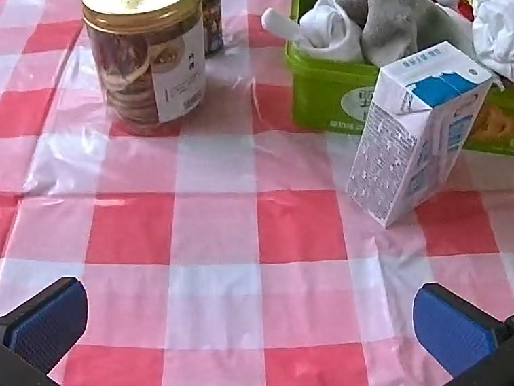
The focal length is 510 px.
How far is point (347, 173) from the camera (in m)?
0.348
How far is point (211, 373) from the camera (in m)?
0.255
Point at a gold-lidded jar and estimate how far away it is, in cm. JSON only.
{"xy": [139, 7], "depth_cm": 29.7}
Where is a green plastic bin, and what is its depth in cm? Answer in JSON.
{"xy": [331, 93], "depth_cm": 34.7}
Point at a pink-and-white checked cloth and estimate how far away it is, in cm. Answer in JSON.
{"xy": [248, 299], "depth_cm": 28.5}
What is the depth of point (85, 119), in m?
0.379
